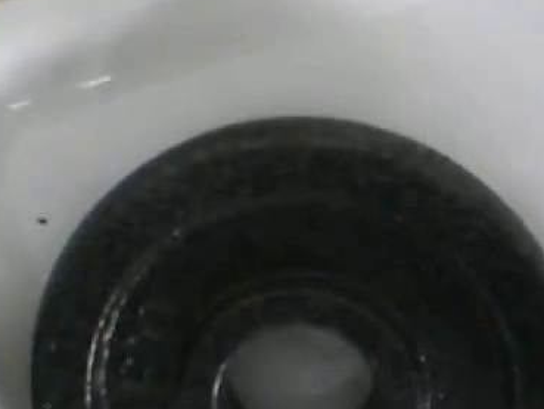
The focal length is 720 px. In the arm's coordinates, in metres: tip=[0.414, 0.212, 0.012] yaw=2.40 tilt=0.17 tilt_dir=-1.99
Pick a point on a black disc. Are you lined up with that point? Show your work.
Black disc: at (338, 228)
Where the gripper would land: (284, 338)
Error right in the image ≈ 0.008 m
Error up in the image ≈ 0.024 m
Image right, in the arm's axes = (cos(yaw), sin(yaw)) = (cos(2.40), sin(2.40)) = (-0.737, 0.675)
Image up, in the arm's axes = (-sin(yaw), cos(yaw)) = (-0.675, -0.737)
Move = error right × image right + error up × image up = 0.008 × (-0.737, 0.675) + 0.024 × (-0.675, -0.737) = (-0.022, -0.012) m
Goal = tip + move = (0.414, 0.212) + (-0.022, -0.012) = (0.392, 0.200) m
Distance to move = √((-0.022)² + (-0.012)²) = 0.025 m
Lined up (within 0.02 m)? 0.025 ≥ 0.02, so no
